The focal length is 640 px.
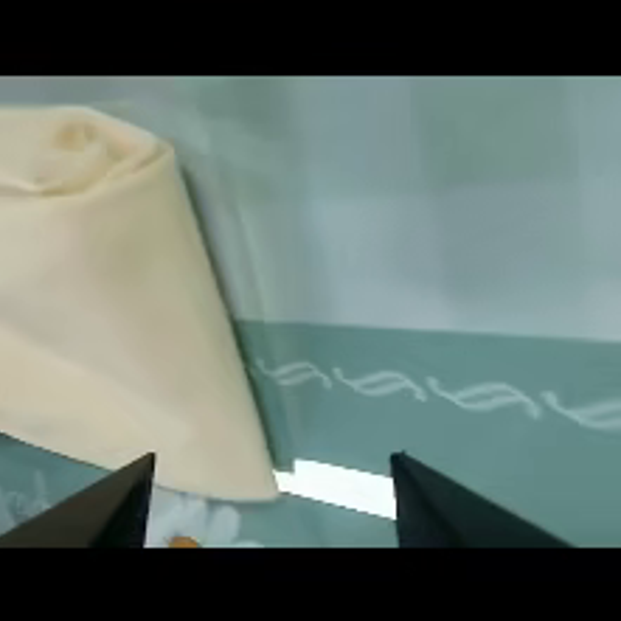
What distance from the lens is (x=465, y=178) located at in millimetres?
177

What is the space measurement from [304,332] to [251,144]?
0.217ft

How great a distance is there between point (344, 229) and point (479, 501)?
91mm

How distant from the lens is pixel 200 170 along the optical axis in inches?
9.01

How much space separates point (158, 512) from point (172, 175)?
0.17 metres

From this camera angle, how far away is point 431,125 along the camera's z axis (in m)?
0.18

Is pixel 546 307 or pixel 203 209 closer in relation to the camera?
pixel 546 307

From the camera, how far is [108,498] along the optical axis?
0.496 ft

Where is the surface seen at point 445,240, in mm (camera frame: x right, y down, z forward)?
(38, -20, 185)

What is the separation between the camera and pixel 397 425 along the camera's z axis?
21.7cm

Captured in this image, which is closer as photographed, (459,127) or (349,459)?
(459,127)

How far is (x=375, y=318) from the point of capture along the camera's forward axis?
0.21 m

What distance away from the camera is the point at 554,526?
0.642 feet

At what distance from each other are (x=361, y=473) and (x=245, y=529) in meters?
0.08

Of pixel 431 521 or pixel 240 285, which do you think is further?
pixel 240 285

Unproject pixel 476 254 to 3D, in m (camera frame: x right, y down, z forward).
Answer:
(0.045, -0.015, 0.182)

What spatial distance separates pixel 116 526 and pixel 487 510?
0.09 m

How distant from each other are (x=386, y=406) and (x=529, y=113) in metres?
0.10

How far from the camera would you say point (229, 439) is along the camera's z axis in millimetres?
257

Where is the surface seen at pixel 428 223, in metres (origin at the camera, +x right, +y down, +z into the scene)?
(0.033, -0.025, 0.187)

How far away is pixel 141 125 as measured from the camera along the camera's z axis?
239mm
